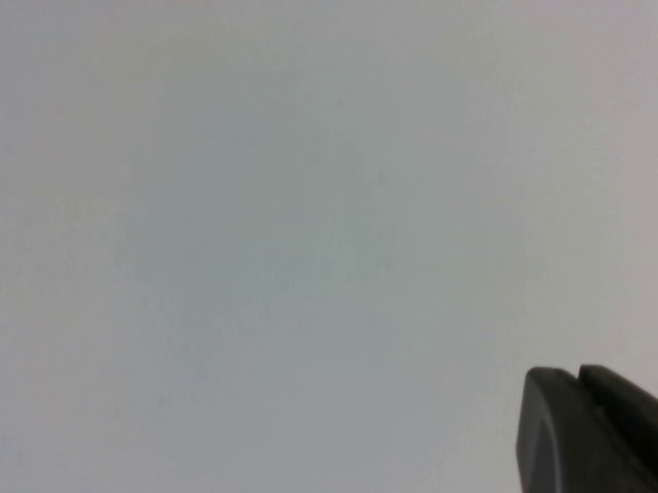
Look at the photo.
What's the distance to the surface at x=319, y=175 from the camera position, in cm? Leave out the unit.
39.6
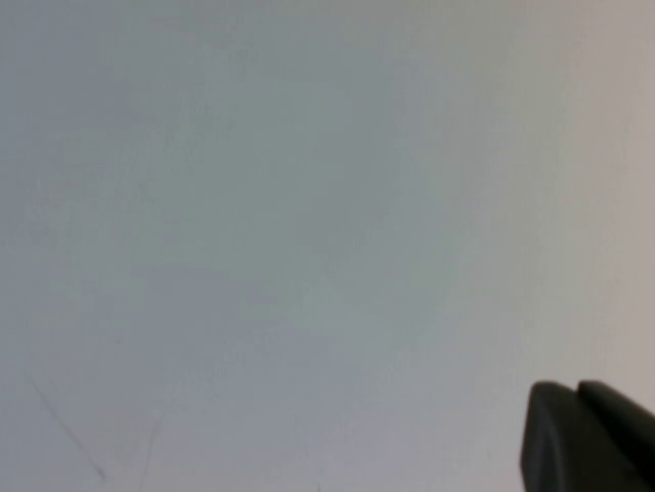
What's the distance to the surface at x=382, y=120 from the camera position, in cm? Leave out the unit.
35.4
